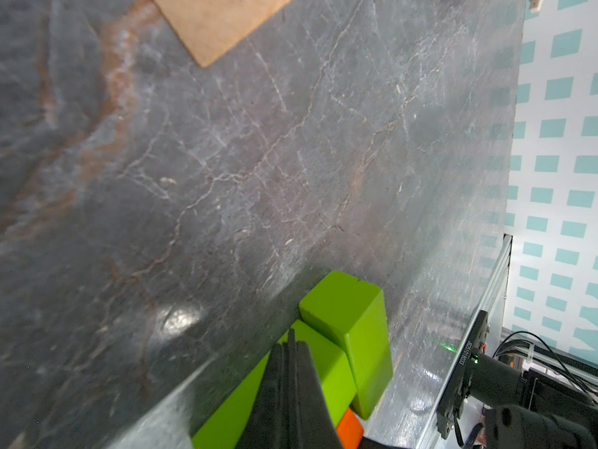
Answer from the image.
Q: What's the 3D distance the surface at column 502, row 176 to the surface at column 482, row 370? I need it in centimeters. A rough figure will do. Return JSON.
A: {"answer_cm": 28}
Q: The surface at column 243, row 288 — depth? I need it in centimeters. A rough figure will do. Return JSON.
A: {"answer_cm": 10}
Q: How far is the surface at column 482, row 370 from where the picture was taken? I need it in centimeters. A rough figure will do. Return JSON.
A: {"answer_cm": 39}
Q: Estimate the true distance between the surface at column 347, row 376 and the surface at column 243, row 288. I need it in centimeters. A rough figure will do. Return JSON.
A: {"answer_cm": 6}
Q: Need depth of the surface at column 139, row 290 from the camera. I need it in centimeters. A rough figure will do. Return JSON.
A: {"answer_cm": 7}
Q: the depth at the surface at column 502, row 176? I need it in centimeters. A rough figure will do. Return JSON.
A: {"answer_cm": 41}
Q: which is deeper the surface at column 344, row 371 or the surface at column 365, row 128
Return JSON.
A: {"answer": "surface at column 365, row 128"}
